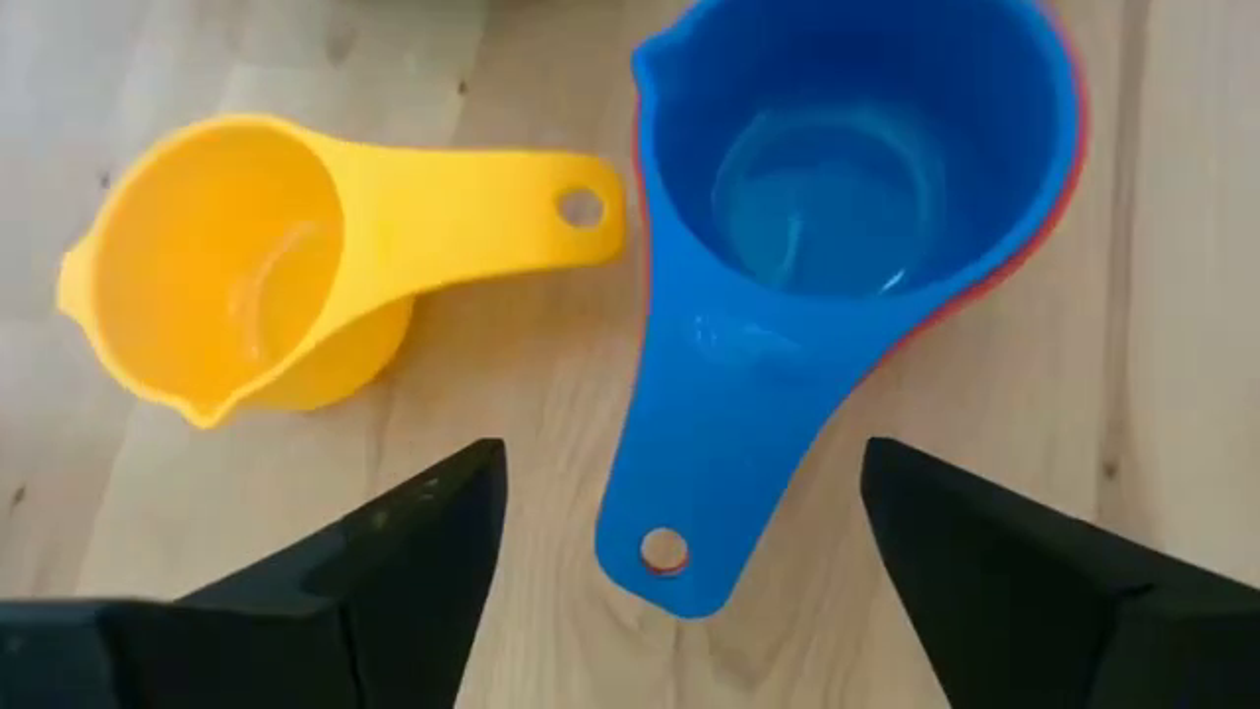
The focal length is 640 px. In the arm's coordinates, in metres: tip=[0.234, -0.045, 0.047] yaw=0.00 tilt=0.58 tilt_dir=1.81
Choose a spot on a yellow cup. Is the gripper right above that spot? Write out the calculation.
Yellow cup: at (268, 243)
Spot straight below the gripper: (697, 474)
Offset right in the picture ≈ -0.130 m
Offset up in the picture ≈ 0.071 m
Picture right, in the arm's axes = (cos(yaw), sin(yaw)) = (cos(0.00), sin(0.00)) = (1.000, 0.000)
Picture up, in the arm's axes = (-sin(yaw), cos(yaw)) = (0.000, 1.000)
Move = offset right × picture right + offset up × picture up = -0.130 × (1.000, 0.000) + 0.071 × (0.000, 1.000) = (-0.130, 0.071) m
Goal = tip + move = (0.234, -0.045) + (-0.130, 0.071) = (0.104, 0.026) m
Distance to move = √((-0.130)² + 0.071²) = 0.148 m
Lined up (within 0.02 m)? 0.148 ≥ 0.02, so no
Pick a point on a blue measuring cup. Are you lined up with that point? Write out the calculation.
Blue measuring cup: at (863, 125)
Spot straight below the gripper: (697, 474)
Offset right in the picture ≈ 0.044 m
Offset up in the picture ≈ 0.093 m
Picture right, in the arm's axes = (cos(yaw), sin(yaw)) = (cos(0.00), sin(0.00)) = (1.000, 0.000)
Picture up, in the arm's axes = (-sin(yaw), cos(yaw)) = (0.000, 1.000)
Move = offset right × picture right + offset up × picture up = 0.044 × (1.000, 0.000) + 0.093 × (0.000, 1.000) = (0.044, 0.093) m
Goal = tip + move = (0.234, -0.045) + (0.044, 0.093) = (0.278, 0.048) m
Distance to move = √(0.044² + 0.093²) = 0.103 m
Lined up (within 0.02 m)? 0.103 ≥ 0.02, so no
